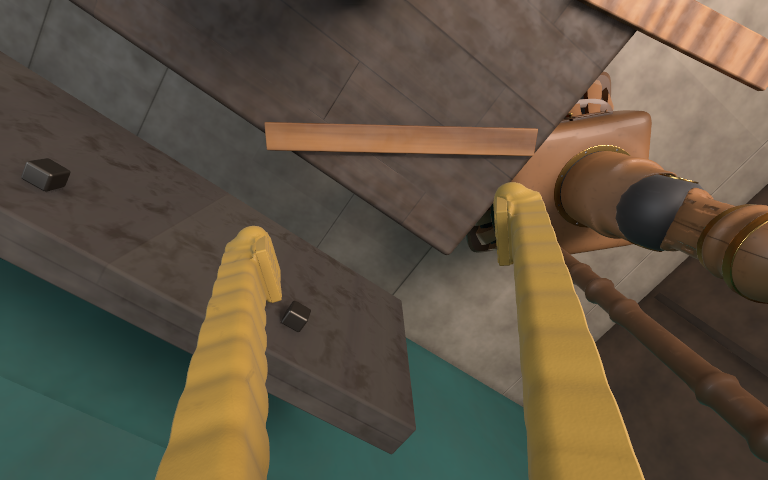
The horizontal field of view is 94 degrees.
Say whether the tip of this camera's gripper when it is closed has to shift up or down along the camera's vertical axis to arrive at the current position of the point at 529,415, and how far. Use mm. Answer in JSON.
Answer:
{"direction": "down", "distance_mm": 42}

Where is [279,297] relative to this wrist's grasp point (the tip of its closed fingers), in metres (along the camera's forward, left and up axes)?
(-0.030, 0.059, -0.037)

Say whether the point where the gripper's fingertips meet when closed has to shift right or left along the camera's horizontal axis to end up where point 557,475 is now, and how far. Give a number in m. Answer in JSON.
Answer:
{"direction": "right", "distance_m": 0.030}

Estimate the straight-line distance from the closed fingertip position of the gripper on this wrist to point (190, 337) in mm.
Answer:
401

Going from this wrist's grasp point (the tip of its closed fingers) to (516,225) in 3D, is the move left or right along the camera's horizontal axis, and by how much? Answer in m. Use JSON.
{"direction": "right", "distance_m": 0.065}

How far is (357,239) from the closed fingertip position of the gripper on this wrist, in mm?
1479

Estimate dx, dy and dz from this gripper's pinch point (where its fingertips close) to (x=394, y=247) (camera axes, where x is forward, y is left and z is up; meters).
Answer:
(1.491, -0.051, -0.040)

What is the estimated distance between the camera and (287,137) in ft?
2.358

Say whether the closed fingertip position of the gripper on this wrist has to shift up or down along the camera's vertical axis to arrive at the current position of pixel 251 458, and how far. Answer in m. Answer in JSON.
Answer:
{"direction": "down", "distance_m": 0.056}

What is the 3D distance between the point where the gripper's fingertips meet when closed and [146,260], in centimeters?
43.1

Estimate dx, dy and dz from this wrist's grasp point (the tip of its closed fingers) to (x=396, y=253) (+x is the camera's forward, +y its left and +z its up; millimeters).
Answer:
(1502, -61, -70)

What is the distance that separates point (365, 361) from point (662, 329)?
1.459 feet

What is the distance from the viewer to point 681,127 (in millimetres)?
1543

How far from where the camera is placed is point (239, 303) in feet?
0.473

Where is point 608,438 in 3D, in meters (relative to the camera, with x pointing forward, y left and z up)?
(0.066, -0.042, -0.037)

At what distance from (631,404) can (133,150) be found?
2.057m

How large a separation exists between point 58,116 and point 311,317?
0.596 metres

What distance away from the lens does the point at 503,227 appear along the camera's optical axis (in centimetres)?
19.0

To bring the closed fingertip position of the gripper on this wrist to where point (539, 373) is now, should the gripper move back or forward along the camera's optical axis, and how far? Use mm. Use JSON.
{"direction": "back", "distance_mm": 149}

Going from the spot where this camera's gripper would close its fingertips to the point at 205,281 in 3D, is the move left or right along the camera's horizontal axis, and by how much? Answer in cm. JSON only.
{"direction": "left", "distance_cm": 27.0}
